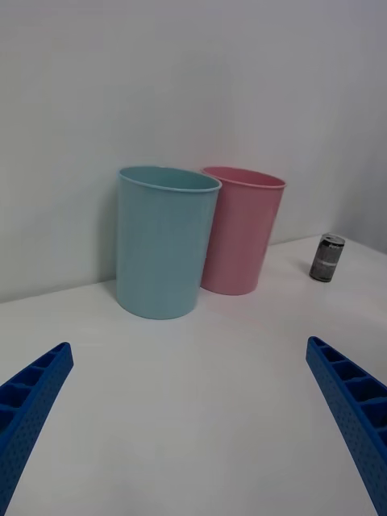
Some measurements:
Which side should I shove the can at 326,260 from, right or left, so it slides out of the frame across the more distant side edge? right
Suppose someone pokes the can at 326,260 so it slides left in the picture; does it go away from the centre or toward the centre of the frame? toward the centre
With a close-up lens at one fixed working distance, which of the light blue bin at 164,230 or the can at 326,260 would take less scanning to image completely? the can
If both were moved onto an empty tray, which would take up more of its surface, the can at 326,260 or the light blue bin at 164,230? the light blue bin
